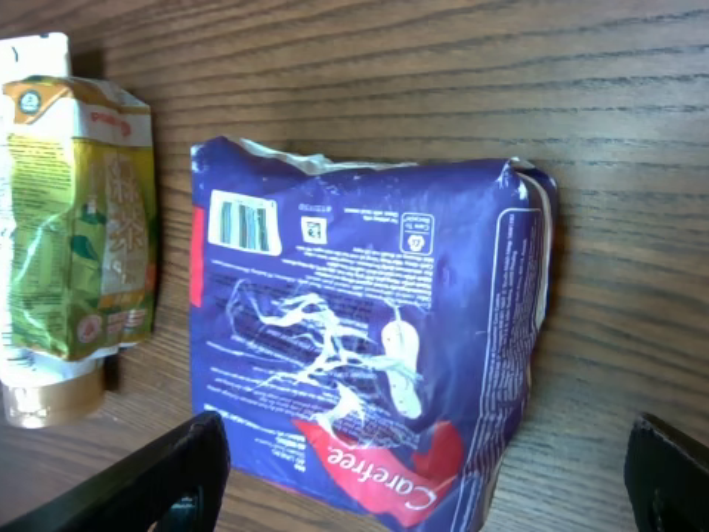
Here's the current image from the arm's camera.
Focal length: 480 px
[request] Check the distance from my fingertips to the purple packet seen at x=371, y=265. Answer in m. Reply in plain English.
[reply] Around 0.06 meters, I'd say.
